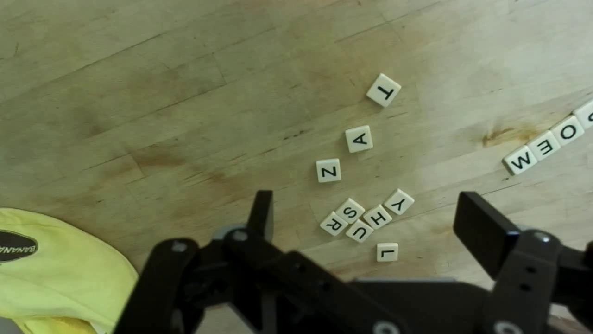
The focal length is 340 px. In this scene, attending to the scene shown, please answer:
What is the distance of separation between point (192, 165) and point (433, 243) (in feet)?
0.738

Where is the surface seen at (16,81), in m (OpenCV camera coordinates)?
(-0.212, -0.065, 0.256)

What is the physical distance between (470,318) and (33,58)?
310mm

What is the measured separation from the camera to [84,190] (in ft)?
0.970

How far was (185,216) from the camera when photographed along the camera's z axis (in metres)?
0.304

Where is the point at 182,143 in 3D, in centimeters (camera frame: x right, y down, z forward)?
(-9.3, -2.0, 27.4)

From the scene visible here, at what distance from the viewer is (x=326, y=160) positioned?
0.275 meters

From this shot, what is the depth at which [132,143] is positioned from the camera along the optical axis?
0.275m

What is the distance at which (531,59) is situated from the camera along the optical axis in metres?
0.240

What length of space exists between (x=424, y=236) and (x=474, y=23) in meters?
0.177

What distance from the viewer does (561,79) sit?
24.5cm

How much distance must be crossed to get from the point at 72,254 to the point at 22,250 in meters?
0.036

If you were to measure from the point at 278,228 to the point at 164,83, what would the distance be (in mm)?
153

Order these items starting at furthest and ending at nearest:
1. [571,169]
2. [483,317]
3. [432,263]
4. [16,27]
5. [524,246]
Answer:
[432,263]
[571,169]
[16,27]
[524,246]
[483,317]

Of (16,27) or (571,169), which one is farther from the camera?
(571,169)

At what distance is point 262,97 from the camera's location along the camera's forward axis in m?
0.256

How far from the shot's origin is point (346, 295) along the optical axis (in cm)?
7.9

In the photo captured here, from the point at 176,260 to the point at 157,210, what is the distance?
0.221 metres

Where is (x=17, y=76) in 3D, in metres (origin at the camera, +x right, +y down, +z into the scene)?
(-0.210, -0.068, 0.254)

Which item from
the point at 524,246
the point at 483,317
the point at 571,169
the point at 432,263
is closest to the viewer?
the point at 483,317

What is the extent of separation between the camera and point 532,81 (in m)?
0.247
